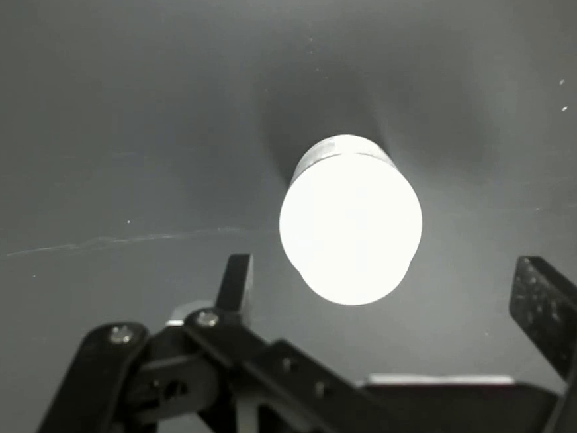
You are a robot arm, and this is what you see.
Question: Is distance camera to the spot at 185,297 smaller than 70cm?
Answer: yes

